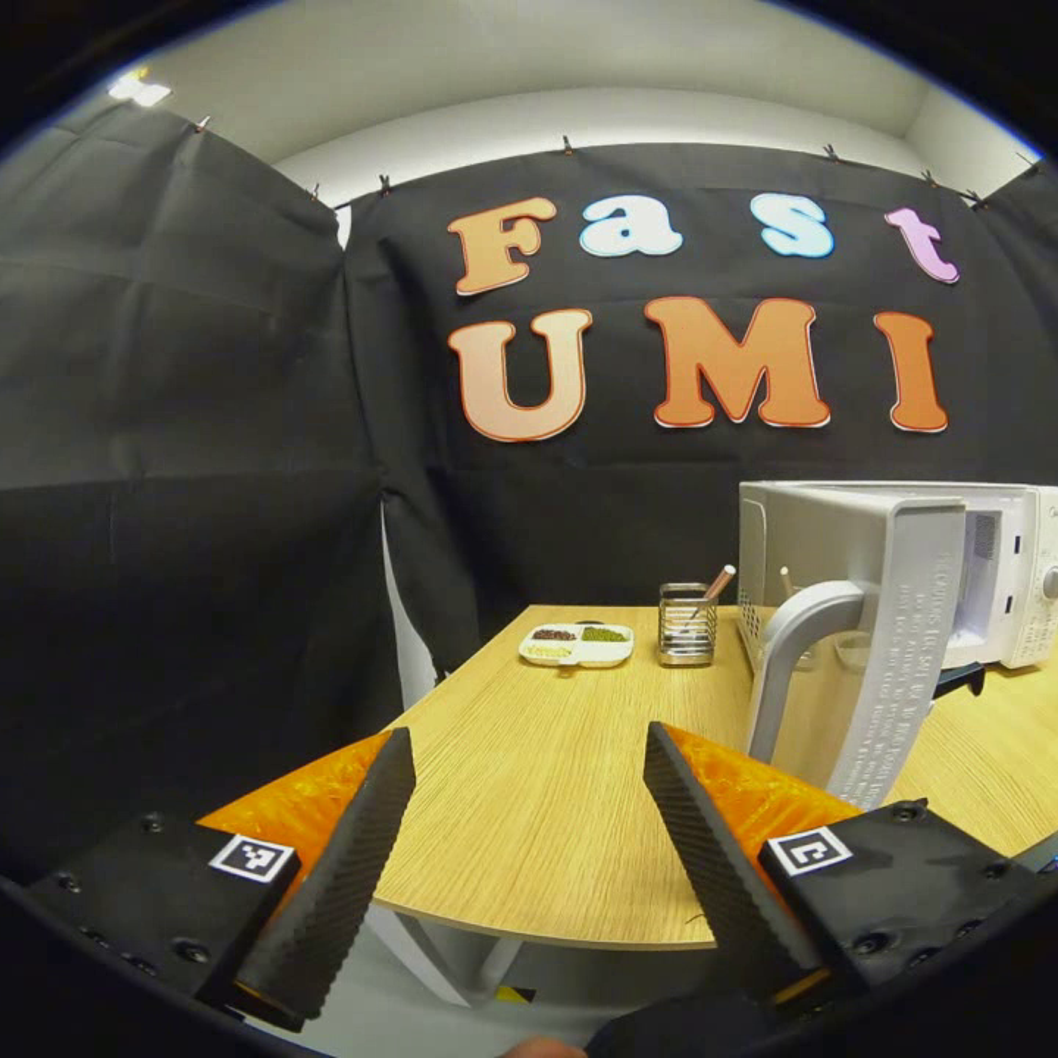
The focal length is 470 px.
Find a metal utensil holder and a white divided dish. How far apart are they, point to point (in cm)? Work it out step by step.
Metal utensil holder: at (689, 614), depth ≈ 59.9 cm
White divided dish: at (547, 651), depth ≈ 65.3 cm
Offset in the image plane ≈ 20.2 cm
Depth offset = 65.3 - 59.9 = 5.4 cm
Straight-line distance = √(offset in the image plane² + depth offset²) = √(20.2² + 5.4²) = 20.9 cm
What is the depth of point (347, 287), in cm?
104.2
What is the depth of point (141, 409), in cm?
51.4
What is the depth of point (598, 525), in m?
0.992
